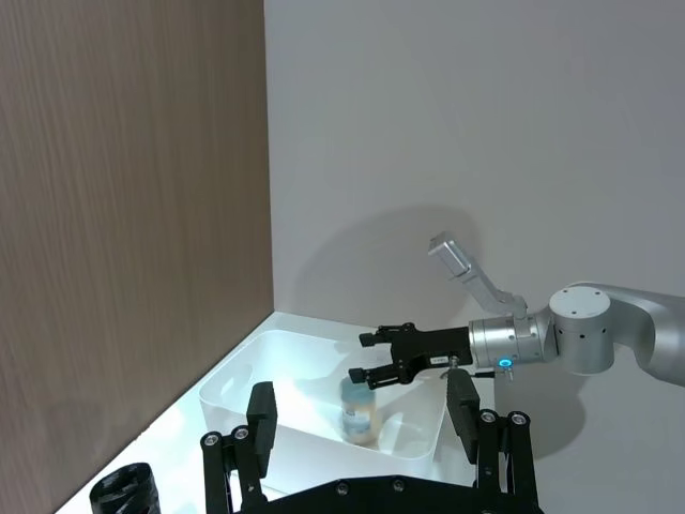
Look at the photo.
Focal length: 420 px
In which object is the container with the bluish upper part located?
The container with the bluish upper part is inside the white plastic bin.

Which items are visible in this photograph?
The photograph shows a silver robot arm with a black gripper, another black gripper in the foreground, a white bin holding a small container, a shiny black object, a white surface, a wood-grain panel and a plain pale wall.

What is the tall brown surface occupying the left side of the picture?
A wood-grain panel

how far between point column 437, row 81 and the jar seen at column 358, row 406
548 mm or so.

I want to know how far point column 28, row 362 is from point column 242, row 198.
Estimated: 450 mm.

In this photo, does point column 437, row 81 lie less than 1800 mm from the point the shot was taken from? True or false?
true

